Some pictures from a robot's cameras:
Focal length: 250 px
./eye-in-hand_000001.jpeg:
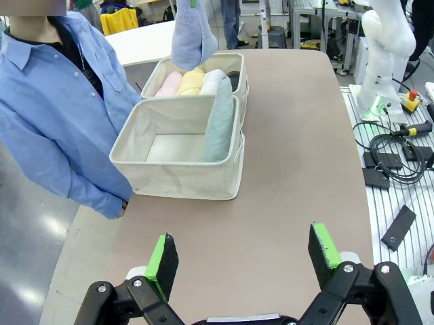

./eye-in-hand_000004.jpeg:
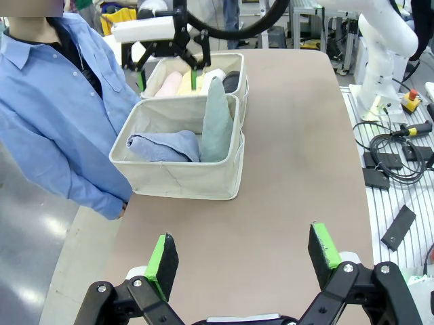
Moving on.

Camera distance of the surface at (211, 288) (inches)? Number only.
17.9
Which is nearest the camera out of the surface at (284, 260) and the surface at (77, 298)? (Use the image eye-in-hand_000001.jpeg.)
surface at (284, 260)
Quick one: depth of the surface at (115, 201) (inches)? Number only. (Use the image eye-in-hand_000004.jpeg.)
31.1
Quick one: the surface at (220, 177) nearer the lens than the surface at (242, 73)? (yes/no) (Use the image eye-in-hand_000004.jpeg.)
Yes.
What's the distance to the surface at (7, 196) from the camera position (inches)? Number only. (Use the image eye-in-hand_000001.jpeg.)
75.2
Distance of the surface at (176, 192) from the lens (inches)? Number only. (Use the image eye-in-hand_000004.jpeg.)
22.9
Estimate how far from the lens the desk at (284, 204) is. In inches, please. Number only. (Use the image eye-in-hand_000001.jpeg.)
21.4
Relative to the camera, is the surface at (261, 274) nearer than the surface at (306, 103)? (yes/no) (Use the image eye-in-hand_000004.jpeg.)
Yes.
